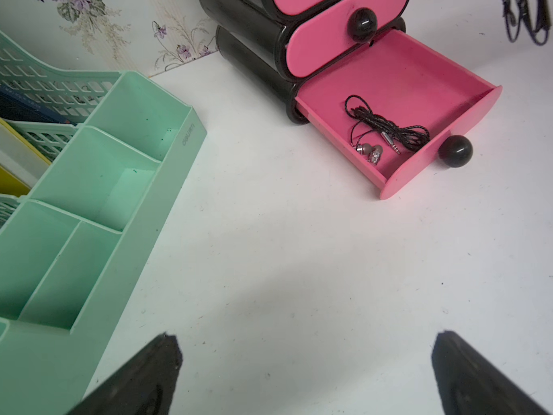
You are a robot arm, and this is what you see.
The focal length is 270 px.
Is the green organizer at (20,328) inside 50cm of the manipulator's finger tips? Reply YES or NO.
Answer: YES.
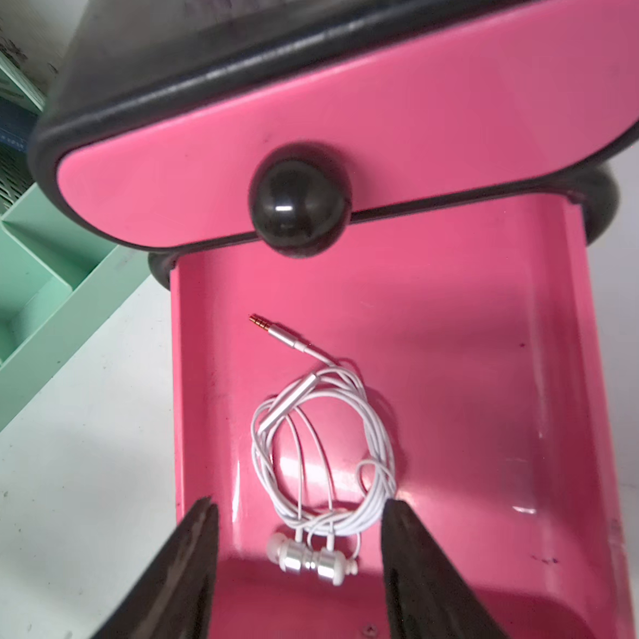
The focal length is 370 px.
Is the black knob at (297,194) inside 10cm of the manipulator's finger tips? Reply YES or NO.
Answer: YES.
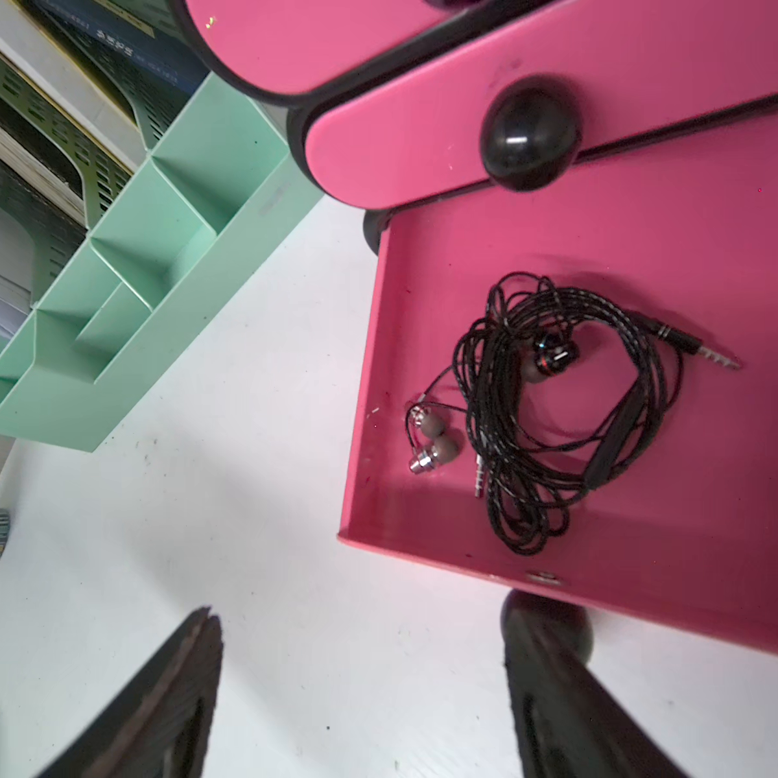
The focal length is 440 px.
Is the green file organizer at (218,196) inside 77cm of the manipulator's finger tips? Reply YES or NO.
Answer: YES.
